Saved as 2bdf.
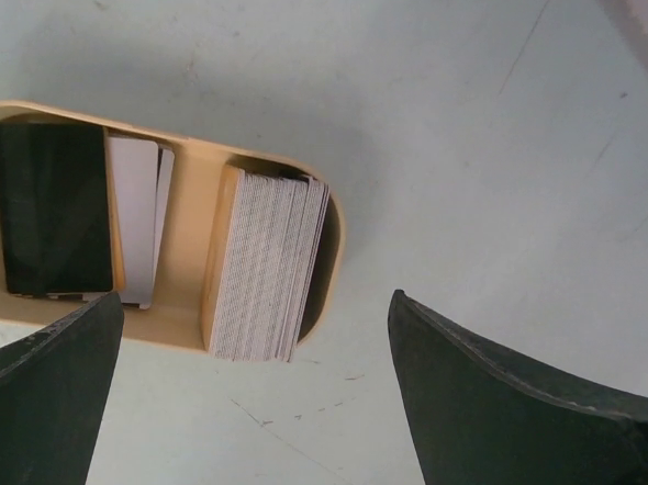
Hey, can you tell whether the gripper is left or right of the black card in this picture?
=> right
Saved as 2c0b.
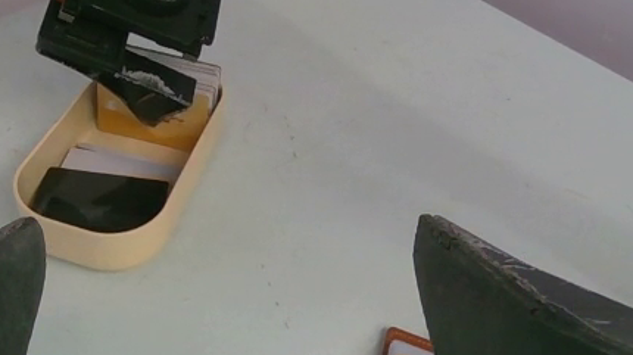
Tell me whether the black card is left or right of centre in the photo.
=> left
